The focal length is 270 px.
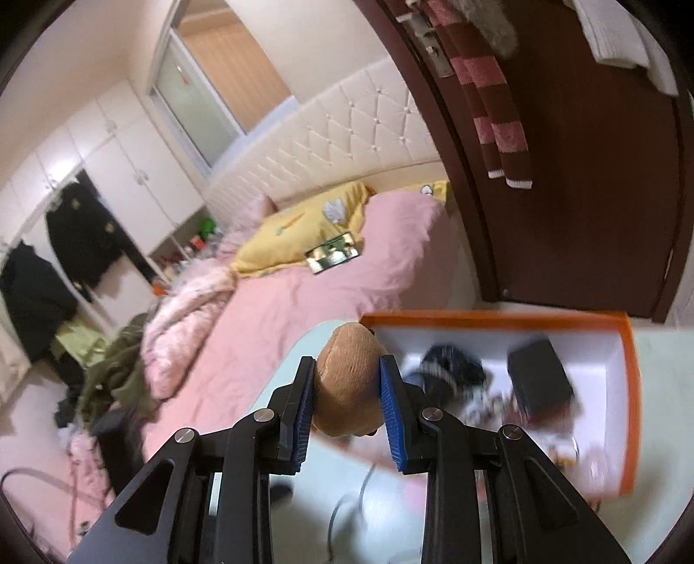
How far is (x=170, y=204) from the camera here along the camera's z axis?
164.3 cm

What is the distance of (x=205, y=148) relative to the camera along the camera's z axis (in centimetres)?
136.0

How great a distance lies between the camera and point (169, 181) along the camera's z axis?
1.595m

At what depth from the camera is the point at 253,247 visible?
99.8cm

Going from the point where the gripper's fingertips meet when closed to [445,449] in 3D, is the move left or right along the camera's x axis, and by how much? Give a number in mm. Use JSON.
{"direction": "right", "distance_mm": 26}

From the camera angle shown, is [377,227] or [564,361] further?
[377,227]

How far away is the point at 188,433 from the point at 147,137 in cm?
234.9

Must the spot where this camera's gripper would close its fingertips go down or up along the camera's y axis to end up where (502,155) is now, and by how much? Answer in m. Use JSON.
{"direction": "up", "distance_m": 0.345}

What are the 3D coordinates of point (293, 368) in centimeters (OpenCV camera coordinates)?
(-7.4, 10.3, 35.7)

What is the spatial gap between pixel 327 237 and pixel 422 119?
438mm

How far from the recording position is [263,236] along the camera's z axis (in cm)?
99.0

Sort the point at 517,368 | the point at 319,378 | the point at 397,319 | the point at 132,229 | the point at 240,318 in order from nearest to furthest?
the point at 319,378, the point at 517,368, the point at 397,319, the point at 240,318, the point at 132,229

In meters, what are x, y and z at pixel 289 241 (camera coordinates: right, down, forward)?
(-0.183, -0.168, 0.830)

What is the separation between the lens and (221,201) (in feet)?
5.447

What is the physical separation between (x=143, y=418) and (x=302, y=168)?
116.4cm

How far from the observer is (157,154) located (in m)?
1.464

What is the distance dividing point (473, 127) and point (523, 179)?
198 millimetres

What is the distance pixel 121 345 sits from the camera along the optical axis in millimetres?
749

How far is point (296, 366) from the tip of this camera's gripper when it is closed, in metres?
0.247

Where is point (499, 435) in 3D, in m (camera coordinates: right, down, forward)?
(0.047, 0.043, 0.064)

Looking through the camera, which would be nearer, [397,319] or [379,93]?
[397,319]

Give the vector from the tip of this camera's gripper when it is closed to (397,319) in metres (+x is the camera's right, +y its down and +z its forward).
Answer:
(0.047, -0.013, 0.117)

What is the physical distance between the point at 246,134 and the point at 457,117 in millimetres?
1010

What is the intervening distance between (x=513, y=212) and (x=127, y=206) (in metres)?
2.266

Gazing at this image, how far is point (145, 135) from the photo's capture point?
4.415 feet

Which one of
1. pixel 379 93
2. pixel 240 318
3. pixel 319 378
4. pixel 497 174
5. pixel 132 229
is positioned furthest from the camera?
pixel 132 229

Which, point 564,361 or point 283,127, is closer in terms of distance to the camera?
point 564,361
